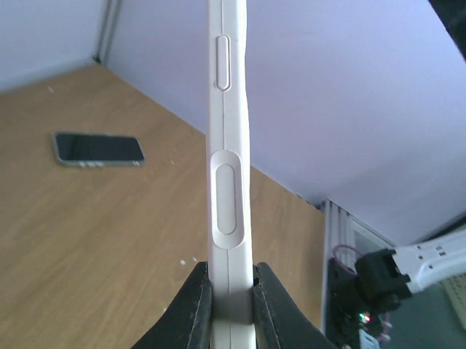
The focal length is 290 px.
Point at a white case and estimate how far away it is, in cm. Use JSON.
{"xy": [230, 252], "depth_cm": 7.8}
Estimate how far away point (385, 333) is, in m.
0.558
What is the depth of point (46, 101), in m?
0.538
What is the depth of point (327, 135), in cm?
69.6
